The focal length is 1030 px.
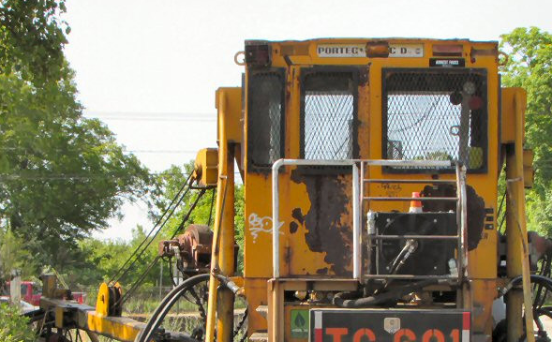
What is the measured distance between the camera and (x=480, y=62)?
8796 millimetres

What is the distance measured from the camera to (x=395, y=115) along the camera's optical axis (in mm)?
8824

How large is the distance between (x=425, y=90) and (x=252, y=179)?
166 cm

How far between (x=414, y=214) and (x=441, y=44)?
5.42 ft

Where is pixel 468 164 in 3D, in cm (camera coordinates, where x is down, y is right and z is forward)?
(-5, 163, 880)

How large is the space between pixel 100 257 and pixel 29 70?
3663 cm

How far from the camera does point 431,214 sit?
8053mm

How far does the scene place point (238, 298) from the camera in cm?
938

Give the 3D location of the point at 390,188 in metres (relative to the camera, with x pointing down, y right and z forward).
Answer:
(0.15, 0.97, 8.75)

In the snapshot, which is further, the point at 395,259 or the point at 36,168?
the point at 36,168

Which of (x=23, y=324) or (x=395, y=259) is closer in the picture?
(x=395, y=259)

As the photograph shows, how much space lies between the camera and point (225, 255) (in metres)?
8.96

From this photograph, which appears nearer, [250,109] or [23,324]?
[250,109]

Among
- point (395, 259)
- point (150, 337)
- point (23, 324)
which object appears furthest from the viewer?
point (23, 324)

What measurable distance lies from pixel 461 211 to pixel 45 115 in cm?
3953

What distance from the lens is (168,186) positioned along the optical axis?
6531cm

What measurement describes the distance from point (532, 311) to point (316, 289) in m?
1.79

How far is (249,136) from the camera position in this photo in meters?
8.81

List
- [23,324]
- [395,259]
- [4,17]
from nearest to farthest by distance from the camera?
[395,259] → [23,324] → [4,17]

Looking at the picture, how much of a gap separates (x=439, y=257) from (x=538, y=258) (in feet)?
7.14

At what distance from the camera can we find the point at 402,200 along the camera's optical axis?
306 inches

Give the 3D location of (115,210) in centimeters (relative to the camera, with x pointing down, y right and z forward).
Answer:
(197, -802, 5123)

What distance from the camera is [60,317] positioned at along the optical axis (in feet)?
41.2
